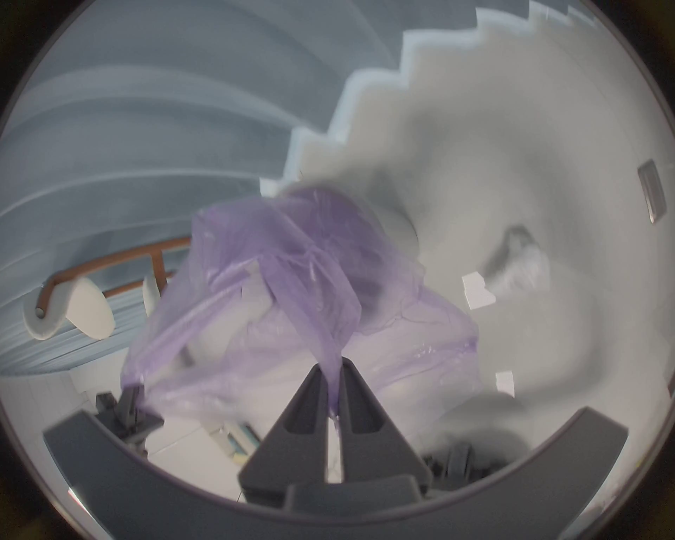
Input: camera to pixel (x=426, y=251) longer than camera to pixel (x=272, y=173)? Return a boolean.
Output: False
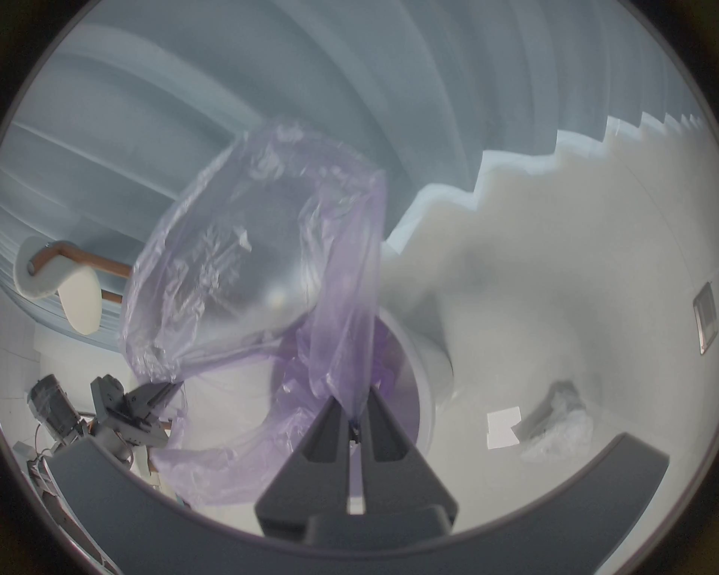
Input: camera to pixel (x=458, y=130) longer than camera to pixel (x=422, y=265)? Return a boolean.
Output: False
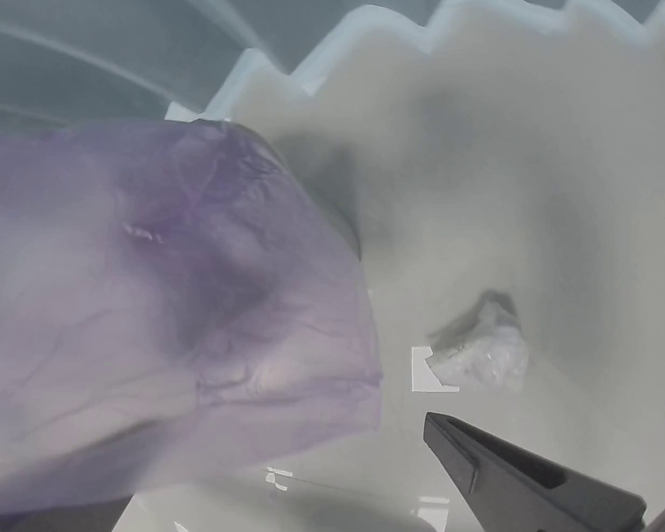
Input: camera to pixel (x=456, y=261) longer than camera to pixel (x=285, y=519)? Return a boolean.
Output: False
